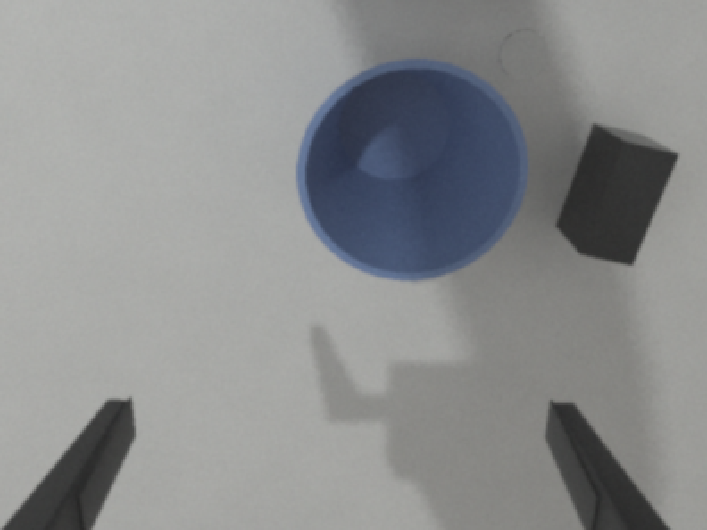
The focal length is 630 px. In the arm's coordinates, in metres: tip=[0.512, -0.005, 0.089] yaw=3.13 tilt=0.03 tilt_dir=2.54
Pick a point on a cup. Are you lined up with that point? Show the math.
Cup: at (413, 170)
Spot straight below the gripper: (340, 255)
Error right in the image ≈ 0.034 m
Error up in the image ≈ 0.009 m
Image right, in the arm's axes = (cos(yaw), sin(yaw)) = (cos(3.13), sin(3.13)) = (-1.000, 0.012)
Image up, in the arm's axes = (-sin(yaw), cos(yaw)) = (-0.012, -1.000)
Move = error right · image right + error up · image up = 0.034 · (-1.000, 0.012) + 0.009 · (-0.012, -1.000) = (-0.034, -0.009) m
New position = tip + move = (0.512, -0.005) + (-0.034, -0.009) = (0.478, -0.014) m
Distance to move = √((-0.034)² + (-0.009)²) = 0.035 m
Lined up (within 0.02 m)? 0.035 ≥ 0.02, so no
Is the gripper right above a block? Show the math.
Block: at (615, 193)
Spot straight below the gripper: (340, 255)
Error right in the image ≈ 0.116 m
Error up in the image ≈ 0.009 m
Image right, in the arm's axes = (cos(yaw), sin(yaw)) = (cos(3.13), sin(3.13)) = (-1.000, 0.012)
Image up, in the arm's axes = (-sin(yaw), cos(yaw)) = (-0.012, -1.000)
Move = error right · image right + error up · image up = 0.116 · (-1.000, 0.012) + 0.009 · (-0.012, -1.000) = (-0.116, -0.008) m
New position = tip + move = (0.512, -0.005) + (-0.116, -0.008) = (0.396, -0.013) m
Distance to move = √((-0.116)² + (-0.008)²) = 0.116 m
Lined up (within 0.02 m)? 0.116 ≥ 0.02, so no
